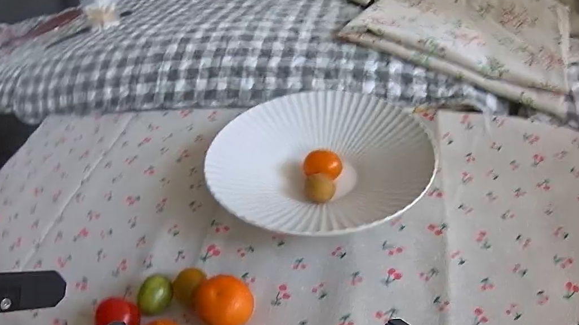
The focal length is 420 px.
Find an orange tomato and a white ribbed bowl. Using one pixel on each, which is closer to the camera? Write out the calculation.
Orange tomato: at (224, 301), depth ≈ 29.0 cm
White ribbed bowl: at (252, 164), depth ≈ 40.8 cm
Depths: 29.0 < 40.8
Closer to the camera: orange tomato
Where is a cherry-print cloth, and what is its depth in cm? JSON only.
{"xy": [521, 253], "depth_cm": 30.1}
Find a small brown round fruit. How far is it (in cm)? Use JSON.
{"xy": [318, 184], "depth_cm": 36.4}
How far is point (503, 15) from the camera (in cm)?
47.8
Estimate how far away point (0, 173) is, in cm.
53.2
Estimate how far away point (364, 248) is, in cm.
33.8
